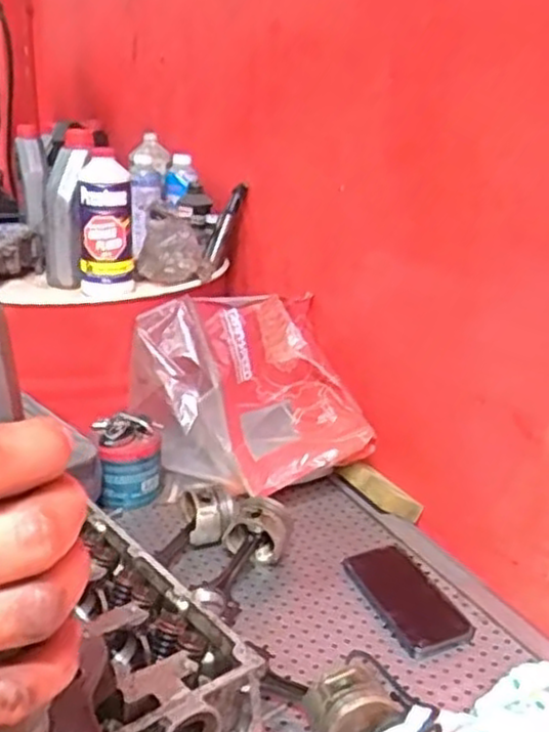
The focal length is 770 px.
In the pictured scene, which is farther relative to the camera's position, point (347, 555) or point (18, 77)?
point (18, 77)

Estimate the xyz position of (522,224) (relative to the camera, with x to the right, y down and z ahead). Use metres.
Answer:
(0.261, -0.149, 0.825)

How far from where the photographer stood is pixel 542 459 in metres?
0.823

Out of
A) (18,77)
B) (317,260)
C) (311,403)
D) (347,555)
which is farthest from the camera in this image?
(18,77)

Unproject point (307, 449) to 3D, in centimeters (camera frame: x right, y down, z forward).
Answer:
(4.3, 11.0, 100.8)

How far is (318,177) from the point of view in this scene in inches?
45.78

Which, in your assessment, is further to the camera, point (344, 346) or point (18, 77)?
point (18, 77)

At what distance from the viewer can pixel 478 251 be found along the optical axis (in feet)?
2.902

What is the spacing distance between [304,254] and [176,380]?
0.283 metres

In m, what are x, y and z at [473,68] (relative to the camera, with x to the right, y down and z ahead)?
(0.221, -0.331, 0.873)

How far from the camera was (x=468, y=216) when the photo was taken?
0.895m

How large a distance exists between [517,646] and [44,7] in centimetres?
225.7

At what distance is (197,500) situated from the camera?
3.089ft

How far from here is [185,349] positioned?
1.155 m

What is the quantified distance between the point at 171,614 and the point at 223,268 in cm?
74.7

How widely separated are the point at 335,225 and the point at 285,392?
0.834 ft

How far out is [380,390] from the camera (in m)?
1.127

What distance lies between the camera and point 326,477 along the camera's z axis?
3.500ft

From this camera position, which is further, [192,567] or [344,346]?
[344,346]

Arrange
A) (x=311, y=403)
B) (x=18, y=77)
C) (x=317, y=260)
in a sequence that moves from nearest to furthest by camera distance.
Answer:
(x=311, y=403) < (x=317, y=260) < (x=18, y=77)

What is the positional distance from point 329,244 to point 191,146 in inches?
20.90

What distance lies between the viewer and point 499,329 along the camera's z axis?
85.9 centimetres

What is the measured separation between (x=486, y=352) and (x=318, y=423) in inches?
10.38
